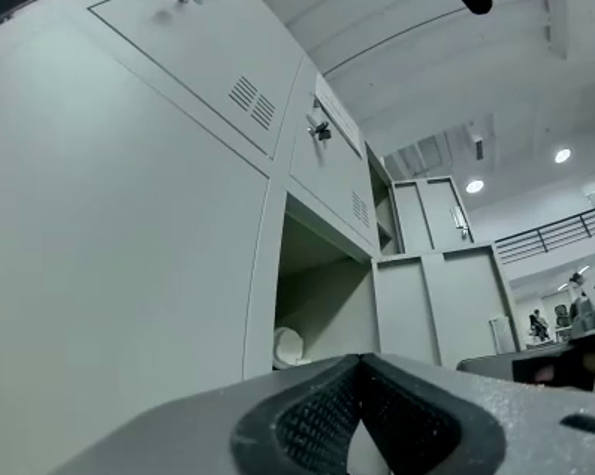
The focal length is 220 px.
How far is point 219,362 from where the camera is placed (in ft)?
0.51

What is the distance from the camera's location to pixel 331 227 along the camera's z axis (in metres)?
0.35

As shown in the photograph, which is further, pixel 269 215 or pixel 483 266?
pixel 483 266

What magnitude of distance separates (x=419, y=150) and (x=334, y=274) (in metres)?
4.60

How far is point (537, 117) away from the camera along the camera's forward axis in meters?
2.51

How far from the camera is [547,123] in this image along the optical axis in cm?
249.0

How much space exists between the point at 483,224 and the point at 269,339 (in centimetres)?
672.6

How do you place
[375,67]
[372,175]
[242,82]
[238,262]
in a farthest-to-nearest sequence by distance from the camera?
[375,67]
[372,175]
[242,82]
[238,262]

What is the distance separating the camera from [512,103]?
39.57 inches

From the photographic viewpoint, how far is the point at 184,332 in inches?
5.82

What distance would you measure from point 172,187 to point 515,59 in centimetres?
213.4

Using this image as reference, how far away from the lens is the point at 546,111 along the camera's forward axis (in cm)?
232.9

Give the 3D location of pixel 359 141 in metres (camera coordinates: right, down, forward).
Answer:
(0.176, -0.293, 0.631)

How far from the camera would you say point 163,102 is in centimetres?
18.4

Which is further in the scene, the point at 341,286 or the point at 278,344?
the point at 341,286

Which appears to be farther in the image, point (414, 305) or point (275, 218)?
point (414, 305)

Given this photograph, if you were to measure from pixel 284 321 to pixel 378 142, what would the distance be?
1614mm

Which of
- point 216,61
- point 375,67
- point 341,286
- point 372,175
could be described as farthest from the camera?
point 375,67

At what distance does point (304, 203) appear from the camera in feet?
1.02

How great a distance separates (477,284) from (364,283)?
0.23 meters

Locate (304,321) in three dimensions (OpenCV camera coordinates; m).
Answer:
(0.011, 0.198, 0.514)

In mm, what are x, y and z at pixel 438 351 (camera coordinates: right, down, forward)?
(237, 203, 314)

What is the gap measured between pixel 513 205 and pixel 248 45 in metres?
7.02
